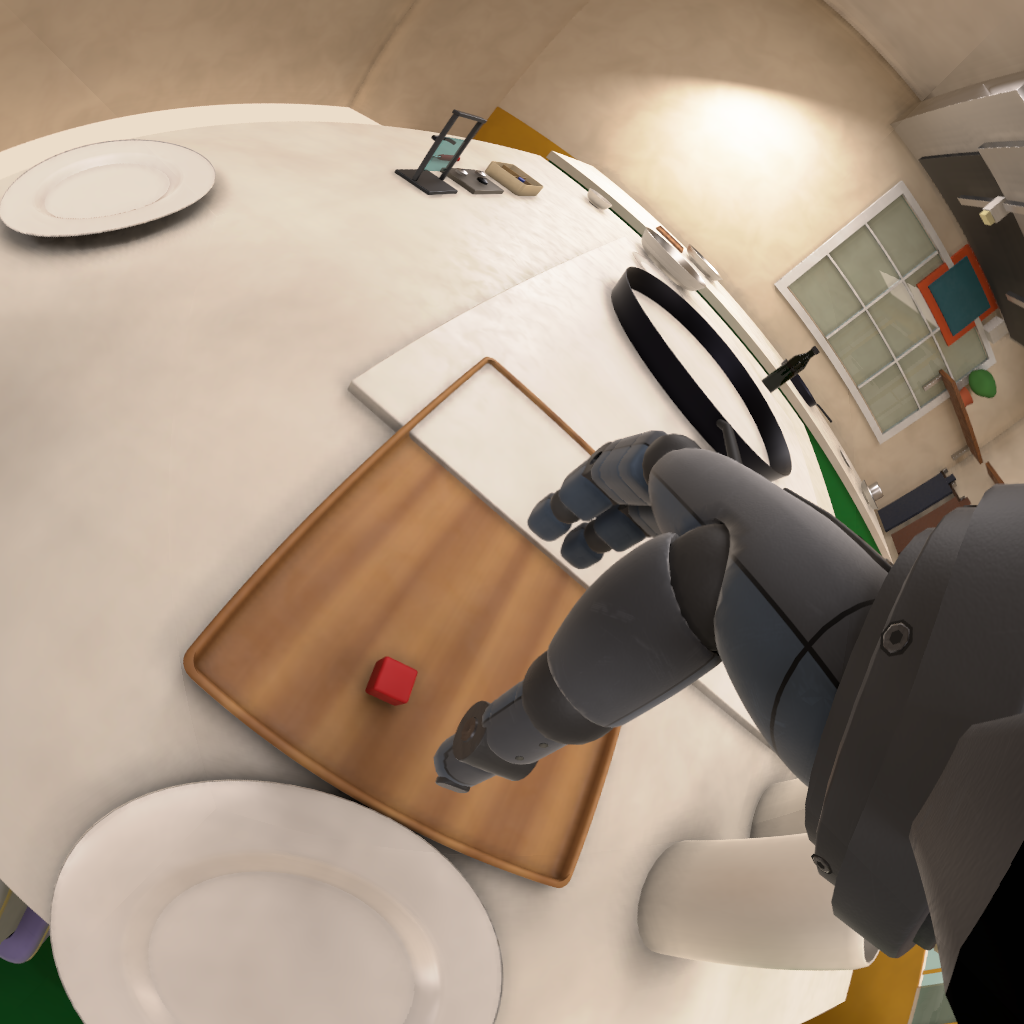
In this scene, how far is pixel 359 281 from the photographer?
41.0 centimetres

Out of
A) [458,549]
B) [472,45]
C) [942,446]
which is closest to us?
[458,549]

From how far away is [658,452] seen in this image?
4.36 inches

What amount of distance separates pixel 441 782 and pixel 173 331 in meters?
0.37

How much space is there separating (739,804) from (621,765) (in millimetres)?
213

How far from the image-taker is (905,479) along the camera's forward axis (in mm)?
3530

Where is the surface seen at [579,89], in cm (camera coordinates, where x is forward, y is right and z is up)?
(256.2, 59.9, 375.2)

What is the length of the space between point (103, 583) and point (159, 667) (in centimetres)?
5.9

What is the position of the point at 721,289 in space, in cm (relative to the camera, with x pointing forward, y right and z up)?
(288.3, 165.9, 176.2)

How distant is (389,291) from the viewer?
0.43 metres

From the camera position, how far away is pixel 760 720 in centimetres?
5.0

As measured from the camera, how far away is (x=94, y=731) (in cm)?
13.1

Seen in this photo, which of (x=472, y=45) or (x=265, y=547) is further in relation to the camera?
(x=472, y=45)

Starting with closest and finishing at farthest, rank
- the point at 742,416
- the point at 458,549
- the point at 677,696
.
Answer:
the point at 458,549 → the point at 677,696 → the point at 742,416

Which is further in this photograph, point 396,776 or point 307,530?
point 307,530

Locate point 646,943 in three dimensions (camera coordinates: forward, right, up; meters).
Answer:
(0.228, 0.114, -0.365)

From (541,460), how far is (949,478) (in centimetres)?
541.2

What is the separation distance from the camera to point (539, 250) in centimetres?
77.0

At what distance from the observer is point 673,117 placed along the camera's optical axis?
2.48 m

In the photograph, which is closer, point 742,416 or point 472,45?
point 742,416

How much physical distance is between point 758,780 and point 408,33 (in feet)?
19.27

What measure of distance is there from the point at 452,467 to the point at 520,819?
10.57 inches

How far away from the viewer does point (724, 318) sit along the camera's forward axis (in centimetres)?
233.0
